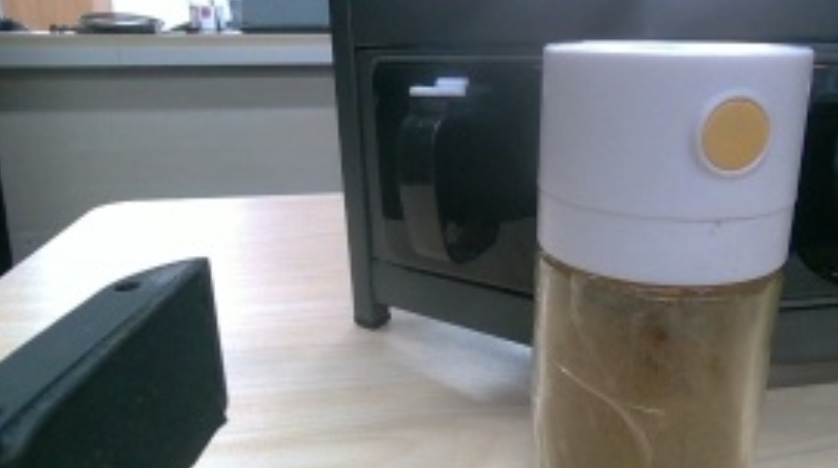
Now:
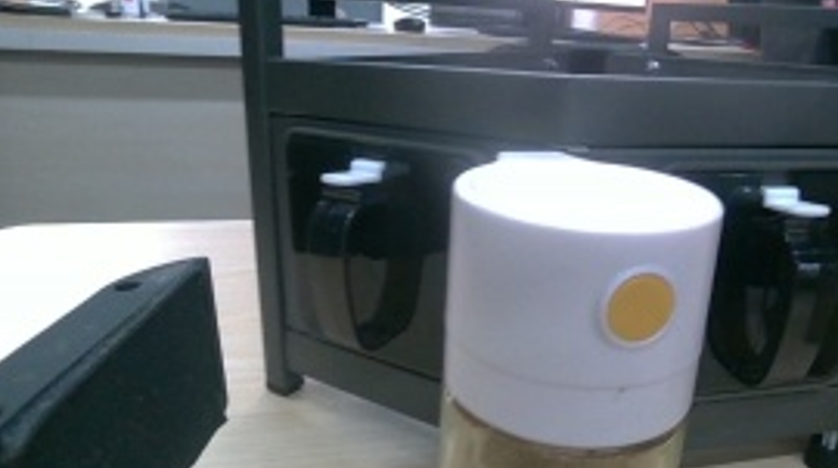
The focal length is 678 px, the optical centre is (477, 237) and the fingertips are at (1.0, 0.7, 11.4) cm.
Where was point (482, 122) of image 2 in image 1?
[563, 29]
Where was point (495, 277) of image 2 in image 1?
[587, 114]
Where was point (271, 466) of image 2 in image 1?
[363, 384]
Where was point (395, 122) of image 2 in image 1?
[478, 39]
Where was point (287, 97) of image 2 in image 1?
[372, 29]
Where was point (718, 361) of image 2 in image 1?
[801, 261]
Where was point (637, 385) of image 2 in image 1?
[735, 219]
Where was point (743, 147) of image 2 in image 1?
[825, 41]
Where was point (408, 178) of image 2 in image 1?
[491, 95]
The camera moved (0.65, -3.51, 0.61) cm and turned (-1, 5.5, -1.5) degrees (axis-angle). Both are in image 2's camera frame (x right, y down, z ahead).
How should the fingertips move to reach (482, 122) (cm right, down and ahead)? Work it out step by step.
In image 1: (563, 29)
Lens distortion: small
Without the rotation = (563, 29) rotated by (1, -5.5, 1.5) degrees = (503, 19)
Parallax in y = 19 − 122 = -103 px
Pixels from centre = 19 − 237 = -218 px
Depth = (focal length × move down − pixels from centre × move ahead) / parallax = (678 × (-3.51) − (-218) × 0.61) / (-103) = (-2379.78 − (-132.98)) / (-103) = -2246.8 / (-103) = 21.8 cm
Right of the camera = (x − centre x) × depth / focal length = (482 − 477) × 21.8 / 678 = 0.2 cm
Down from the camera = (y − centre y) × depth / focal length = (122 − 237) × 21.8 / 678 = -3.7 cm
From the fingertips = (right, down, depth) − fingertips = (0.2, -3.7, 21.8) − (1.0, 0.7, 11.4) = (-0.8, -4.4, 10.4) cm
Would the fingertips close on that exact spot? no
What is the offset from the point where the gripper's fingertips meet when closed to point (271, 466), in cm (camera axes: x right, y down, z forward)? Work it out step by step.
In image 1: (363, 384)
Lens distortion: small
Without the rotation = (363, 384) rotated by (1, -5.5, 1.5) degrees = (292, 371)
Parallax in y = 371 − 466 = -95 px
Pixels from centre = 371 − 237 = 134 px
Depth = (focal length × move down − pixels from centre × move ahead) / parallax = (678 × (-3.51) − 134 × 0.61) / (-95) = (-2379.78 − 81.74) / (-95) = -2461.52 / (-95) = 25.9 cm
Right of the camera = (x − centre x) × depth / focal length = (271 − 477) × 25.9 / 678 = -7.9 cm
Down from the camera = (y − centre y) × depth / focal length = (466 − 237) × 25.9 / 678 = 8.7 cm
From the fingertips = (right, down, depth) − fingertips = (-7.9, 8.7, 25.9) − (1.0, 0.7, 11.4) = (-8.9, 8.0, 14.5) cm
Would the fingertips close on that exact spot? no
